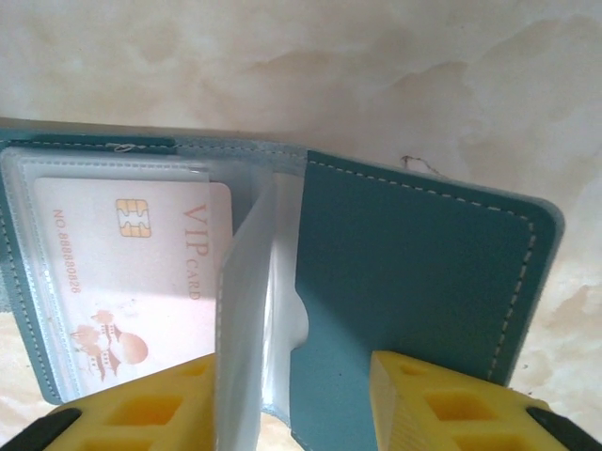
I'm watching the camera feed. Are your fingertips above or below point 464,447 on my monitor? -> above
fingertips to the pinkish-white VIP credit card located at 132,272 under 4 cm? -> no
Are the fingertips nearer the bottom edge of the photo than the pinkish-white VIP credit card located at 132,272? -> yes
